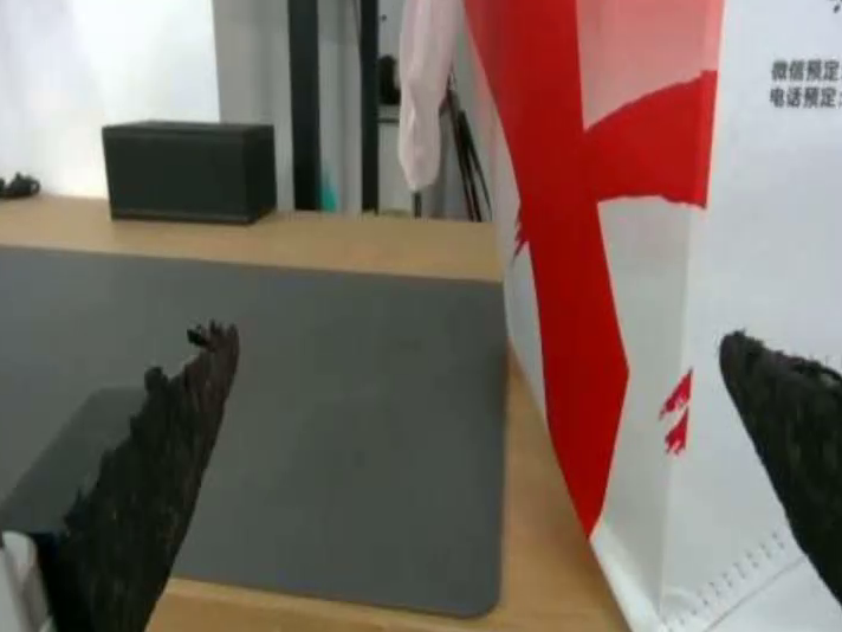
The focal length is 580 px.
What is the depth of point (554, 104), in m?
0.222
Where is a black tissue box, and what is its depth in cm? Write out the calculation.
Pixel: (169, 169)
Edge pixels: (105, 169), (274, 174)
Size in the image = sqrt((274 - 105)^2 + (174 - 169)^2) = 169 px
Physical size: about 22.8 cm
Depth = focal length * physical size / size in the image = 580 * 22.8 / 169 = 78.2 cm
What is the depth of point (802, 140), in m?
0.186
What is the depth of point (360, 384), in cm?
42.9
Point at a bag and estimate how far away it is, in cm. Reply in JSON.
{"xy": [737, 124], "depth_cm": 18.7}
